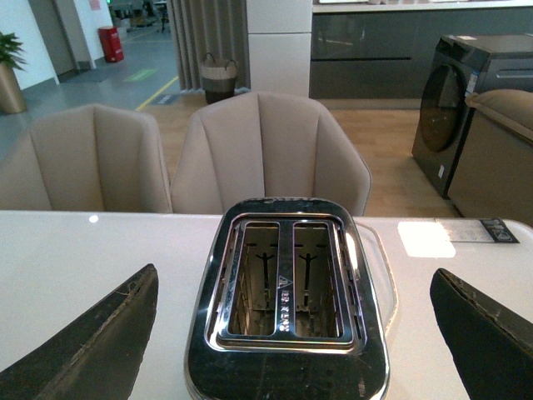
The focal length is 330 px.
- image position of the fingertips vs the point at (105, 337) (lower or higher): higher
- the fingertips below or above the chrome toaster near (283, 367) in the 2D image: above
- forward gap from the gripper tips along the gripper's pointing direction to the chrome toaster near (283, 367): 6.6 centimeters
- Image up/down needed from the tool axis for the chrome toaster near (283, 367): down
